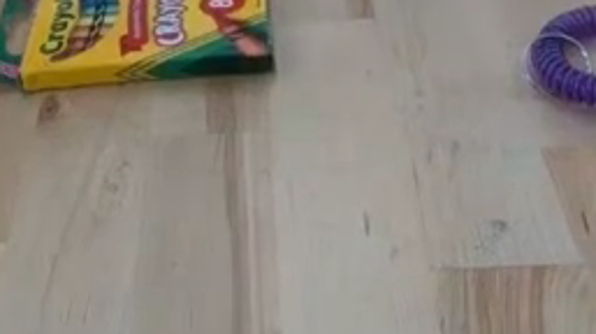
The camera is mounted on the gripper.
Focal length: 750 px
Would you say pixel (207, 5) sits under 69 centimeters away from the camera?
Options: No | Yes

Yes

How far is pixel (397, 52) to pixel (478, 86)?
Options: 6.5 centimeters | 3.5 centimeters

3.5 centimeters

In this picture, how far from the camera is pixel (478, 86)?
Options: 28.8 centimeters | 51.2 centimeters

28.8 centimeters

